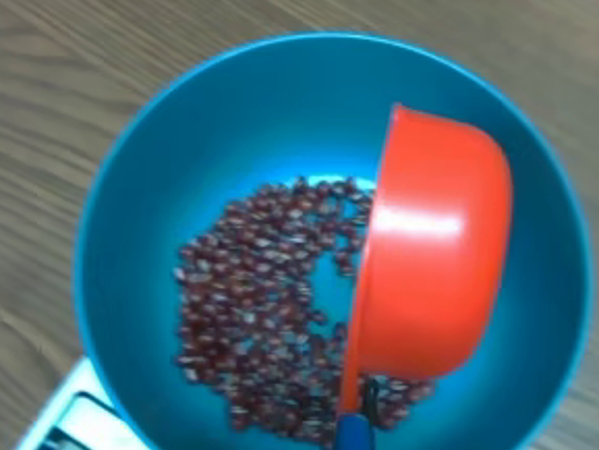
Query: Which is closer to the camera if you compare pixel [146, 86] and pixel [71, 345]? Answer in a sentence.
Result: When pixel [146, 86] and pixel [71, 345] are compared by distance to the camera, the closer is pixel [71, 345].
Query: Along the viewing direction, how far away is pixel [168, 229]? Answer in a sentence.
Result: The picture puts pixel [168, 229] at a depth of 0.271 m.
Query: From the camera, how far is pixel [328, 98]? Answer in a sentence.
Result: Measured from the camera, pixel [328, 98] is 0.271 m away.
Query: i need the depth for pixel [216, 366]
Answer in a sentence.
Result: From the viewpoint of this photo, pixel [216, 366] is 0.260 m away.
Query: Measure pixel [533, 293] to pixel [71, 345], straight line. Answer in a sentence.
Result: A straight line from pixel [533, 293] to pixel [71, 345] would be 0.200 m long.
Query: In this picture, how far from the camera is pixel [235, 417]? Answer in a sentence.
Result: Seen from the camera, pixel [235, 417] lies at a depth of 0.252 m.
